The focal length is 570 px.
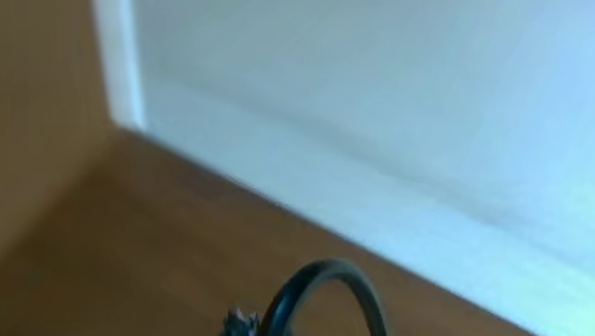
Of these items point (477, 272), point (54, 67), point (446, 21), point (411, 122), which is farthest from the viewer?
point (477, 272)

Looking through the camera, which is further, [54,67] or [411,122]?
[54,67]

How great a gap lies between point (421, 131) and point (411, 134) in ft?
0.04

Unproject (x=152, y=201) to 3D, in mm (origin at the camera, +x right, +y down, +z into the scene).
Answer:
(-158, 35, 604)

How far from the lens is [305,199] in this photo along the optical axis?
0.61 meters

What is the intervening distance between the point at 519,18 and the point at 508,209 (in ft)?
0.58

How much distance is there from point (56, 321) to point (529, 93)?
442 mm

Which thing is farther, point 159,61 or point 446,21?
point 159,61

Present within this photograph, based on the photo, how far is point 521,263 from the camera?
1.718ft

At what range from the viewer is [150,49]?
55.7cm

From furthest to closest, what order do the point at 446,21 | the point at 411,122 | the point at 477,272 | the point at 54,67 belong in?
1. the point at 477,272
2. the point at 54,67
3. the point at 411,122
4. the point at 446,21

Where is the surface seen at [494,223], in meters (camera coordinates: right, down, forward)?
(0.172, 0.049, 0.505)

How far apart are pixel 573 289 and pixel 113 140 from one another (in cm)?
49.7

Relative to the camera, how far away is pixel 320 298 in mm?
564

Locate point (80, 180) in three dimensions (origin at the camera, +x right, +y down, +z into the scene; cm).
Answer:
(-23.8, 1.3, 60.8)

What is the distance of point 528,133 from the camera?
1.409ft

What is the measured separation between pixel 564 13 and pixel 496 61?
0.183 feet

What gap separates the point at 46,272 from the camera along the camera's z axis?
21.10 inches

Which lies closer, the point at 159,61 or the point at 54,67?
the point at 54,67

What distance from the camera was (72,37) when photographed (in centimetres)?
51.1

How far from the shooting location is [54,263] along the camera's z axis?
54.2 centimetres

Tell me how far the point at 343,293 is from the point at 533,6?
1.066 feet

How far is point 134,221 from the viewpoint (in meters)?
0.58
